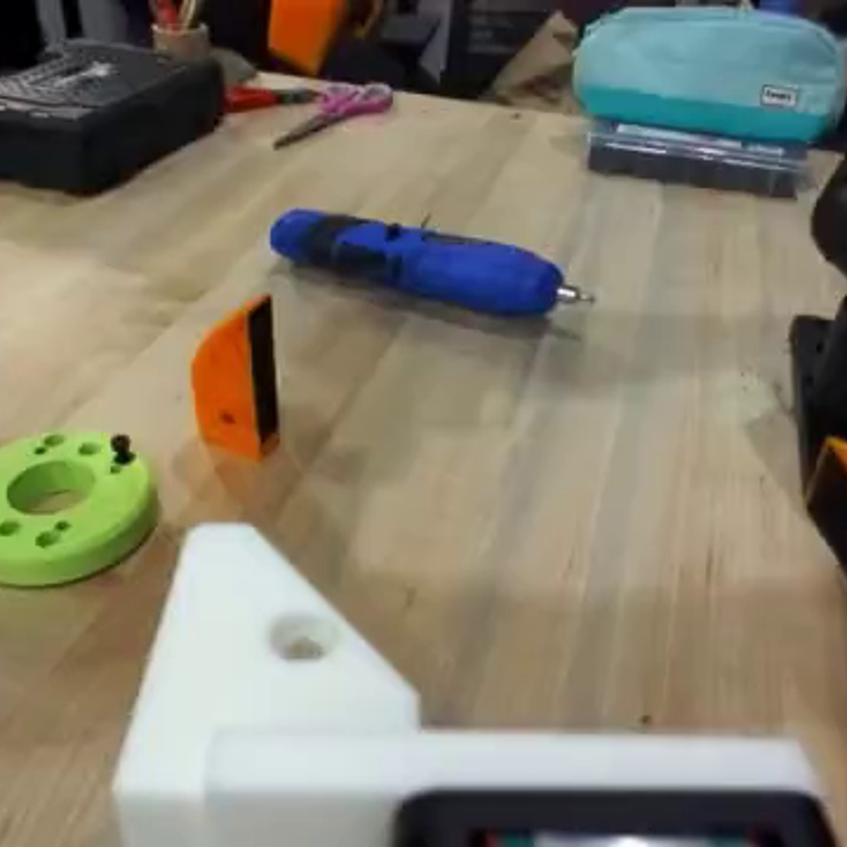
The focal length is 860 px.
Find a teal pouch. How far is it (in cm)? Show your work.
Pixel: (728, 71)
Opposite edges: (578, 53), (846, 87)
Size in the image = sqrt((846 - 578)^2 + (87 - 53)^2) = 270 px
True size: about 23.1 cm
Depth = focal length * true size / size in the image = 860 * 23.1 / 270 = 73.6 cm
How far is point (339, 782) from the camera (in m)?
0.122
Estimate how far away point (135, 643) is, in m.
0.347
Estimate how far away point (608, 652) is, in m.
0.354
